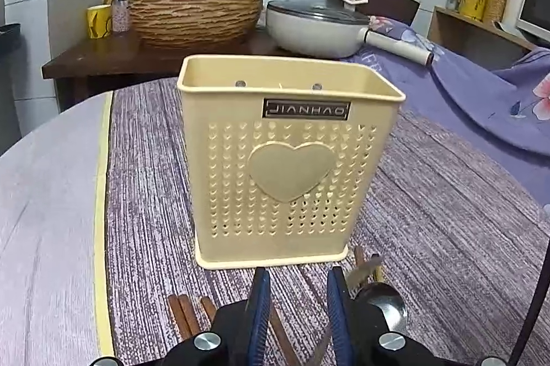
Question: I need the width of the cream perforated utensil holder at <286, 138>.
Answer: ~0.129 m

